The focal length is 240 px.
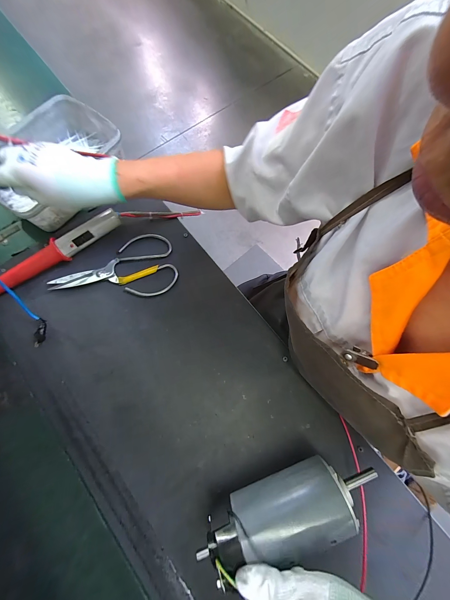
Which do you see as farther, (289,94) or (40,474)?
(289,94)

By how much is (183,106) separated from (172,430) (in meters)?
1.935

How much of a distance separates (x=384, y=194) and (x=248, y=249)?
1111 mm

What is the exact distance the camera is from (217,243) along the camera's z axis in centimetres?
126.7

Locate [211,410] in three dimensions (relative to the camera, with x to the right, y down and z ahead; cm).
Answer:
(-2.0, 16.5, 36.1)

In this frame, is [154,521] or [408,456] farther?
[154,521]

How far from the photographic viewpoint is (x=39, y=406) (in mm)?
351

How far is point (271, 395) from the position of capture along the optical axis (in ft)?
1.214

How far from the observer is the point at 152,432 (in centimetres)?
34.8

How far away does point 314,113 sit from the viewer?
210 mm

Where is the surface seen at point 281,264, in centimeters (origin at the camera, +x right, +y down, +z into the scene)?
(29.0, -18.1, 124.1)

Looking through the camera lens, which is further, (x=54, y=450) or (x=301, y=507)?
(x=54, y=450)

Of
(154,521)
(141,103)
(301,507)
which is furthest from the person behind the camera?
(141,103)

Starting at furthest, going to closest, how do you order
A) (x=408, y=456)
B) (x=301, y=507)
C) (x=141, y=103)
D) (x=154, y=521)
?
(x=141, y=103) → (x=154, y=521) → (x=301, y=507) → (x=408, y=456)

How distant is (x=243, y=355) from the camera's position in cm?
38.6

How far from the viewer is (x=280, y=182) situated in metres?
0.273

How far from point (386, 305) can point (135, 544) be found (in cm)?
41.1

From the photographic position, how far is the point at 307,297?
23.4cm

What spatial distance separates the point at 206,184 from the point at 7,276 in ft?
1.124

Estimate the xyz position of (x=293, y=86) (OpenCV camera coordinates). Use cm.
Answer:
(45.4, -142.5, 160.7)

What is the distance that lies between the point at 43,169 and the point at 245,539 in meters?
0.481

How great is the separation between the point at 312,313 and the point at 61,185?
0.327 meters

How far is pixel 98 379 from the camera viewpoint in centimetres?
36.5
